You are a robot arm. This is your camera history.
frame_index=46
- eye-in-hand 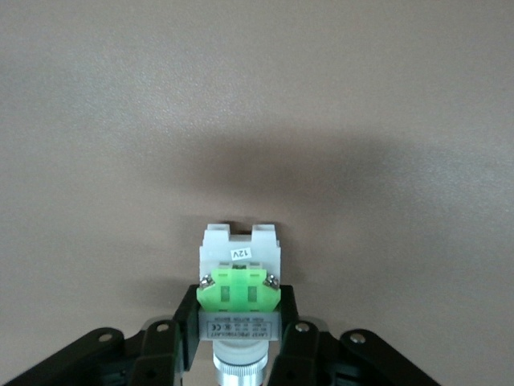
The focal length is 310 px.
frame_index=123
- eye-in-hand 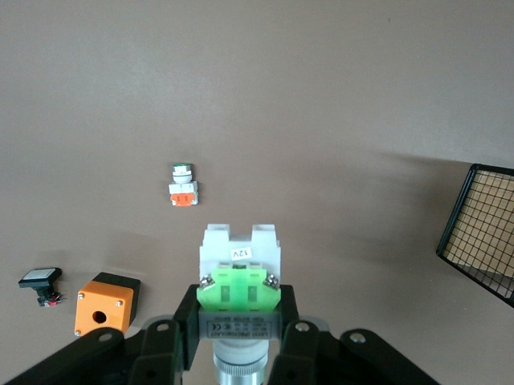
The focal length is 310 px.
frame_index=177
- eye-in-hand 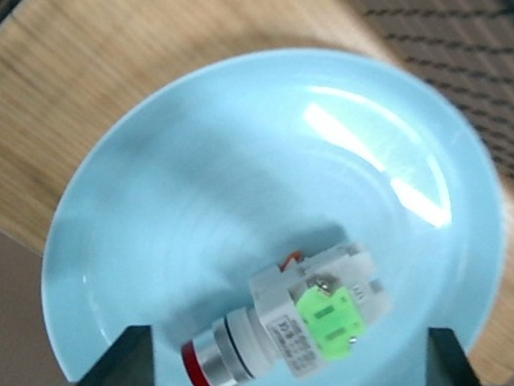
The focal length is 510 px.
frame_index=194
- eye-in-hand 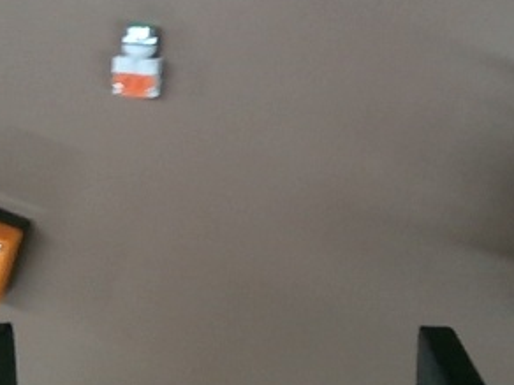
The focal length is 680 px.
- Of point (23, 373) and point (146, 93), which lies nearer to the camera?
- Pretty sure it's point (146, 93).
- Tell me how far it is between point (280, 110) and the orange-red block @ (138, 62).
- Around 13.3 centimetres.
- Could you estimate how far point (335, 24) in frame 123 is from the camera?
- Close to 43.9 centimetres.
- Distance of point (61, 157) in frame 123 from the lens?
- Its depth is about 47.9 centimetres.
